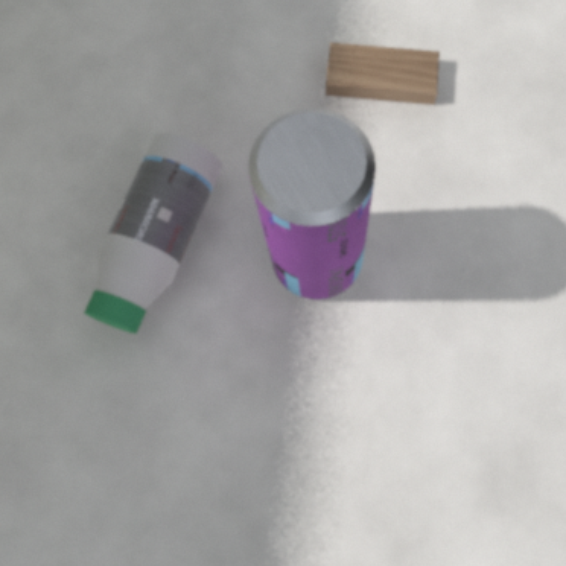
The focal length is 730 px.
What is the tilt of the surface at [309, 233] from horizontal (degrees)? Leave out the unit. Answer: 90
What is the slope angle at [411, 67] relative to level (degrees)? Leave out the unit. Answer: 0
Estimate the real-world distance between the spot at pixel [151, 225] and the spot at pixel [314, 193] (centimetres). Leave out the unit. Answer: 13
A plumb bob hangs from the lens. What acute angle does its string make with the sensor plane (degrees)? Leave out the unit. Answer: 74
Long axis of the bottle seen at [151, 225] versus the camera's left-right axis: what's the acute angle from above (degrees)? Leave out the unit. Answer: 70
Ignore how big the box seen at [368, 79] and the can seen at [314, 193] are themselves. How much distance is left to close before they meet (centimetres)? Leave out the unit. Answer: 8
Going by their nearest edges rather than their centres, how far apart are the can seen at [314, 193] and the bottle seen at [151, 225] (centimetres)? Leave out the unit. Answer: 4
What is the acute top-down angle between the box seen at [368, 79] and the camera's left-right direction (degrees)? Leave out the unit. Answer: 7
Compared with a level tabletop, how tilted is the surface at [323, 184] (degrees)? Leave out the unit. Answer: 0
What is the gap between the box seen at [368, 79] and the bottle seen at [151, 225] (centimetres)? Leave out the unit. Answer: 8
